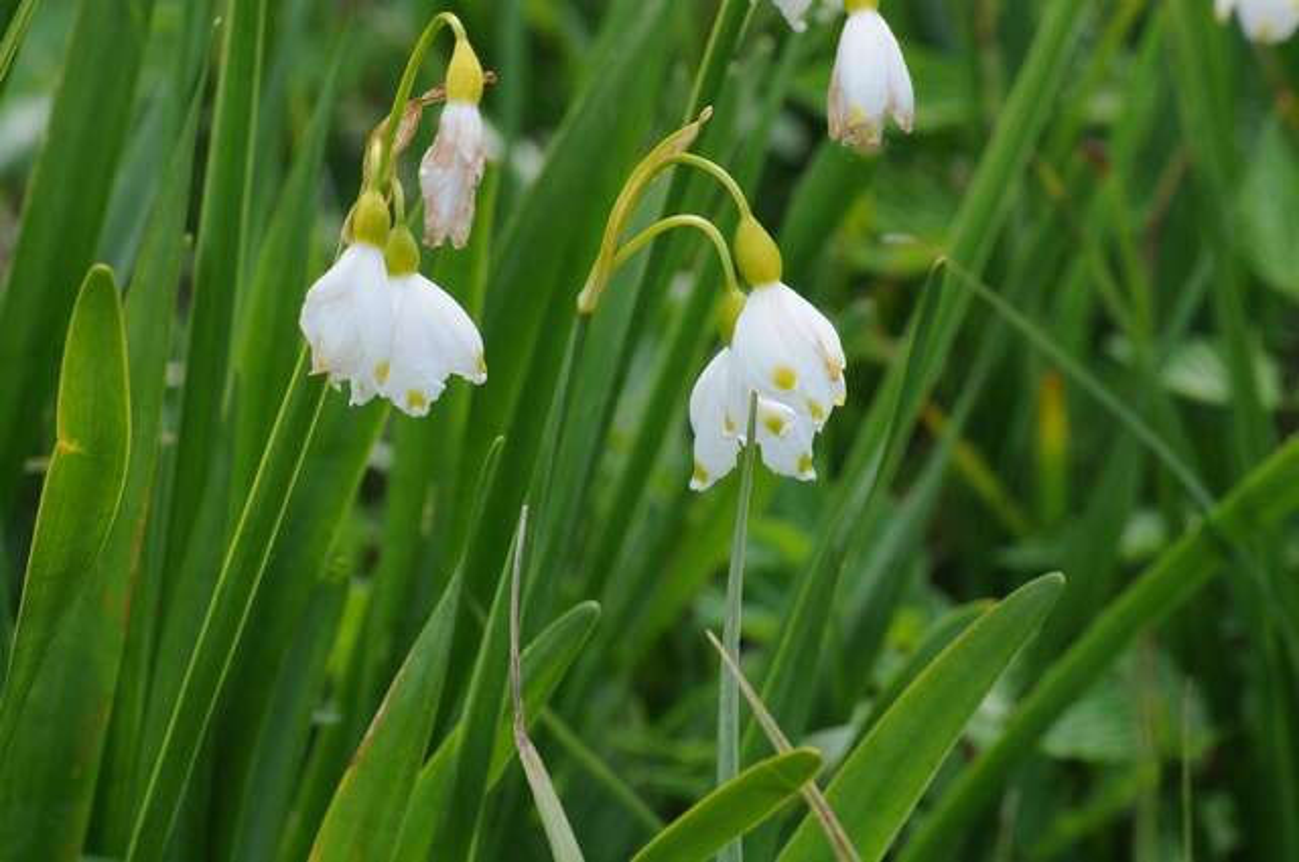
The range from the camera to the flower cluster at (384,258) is 397 millimeters.
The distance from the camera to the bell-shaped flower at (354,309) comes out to 392 millimeters.
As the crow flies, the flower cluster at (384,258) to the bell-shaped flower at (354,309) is 9 millimeters.
